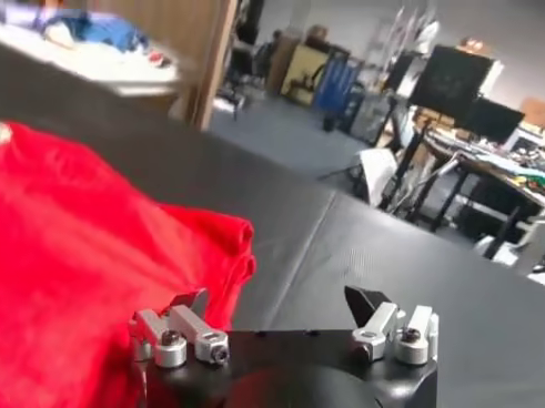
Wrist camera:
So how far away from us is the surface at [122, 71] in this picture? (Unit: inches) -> Around 33.3 inches
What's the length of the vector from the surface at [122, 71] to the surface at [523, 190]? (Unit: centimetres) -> Around 139.7 centimetres
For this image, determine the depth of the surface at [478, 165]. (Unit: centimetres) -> Around 173.6 centimetres
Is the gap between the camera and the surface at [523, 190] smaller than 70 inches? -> Yes
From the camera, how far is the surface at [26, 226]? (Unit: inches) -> Around 7.8 inches
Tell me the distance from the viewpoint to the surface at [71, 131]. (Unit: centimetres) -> Around 42.0 centimetres
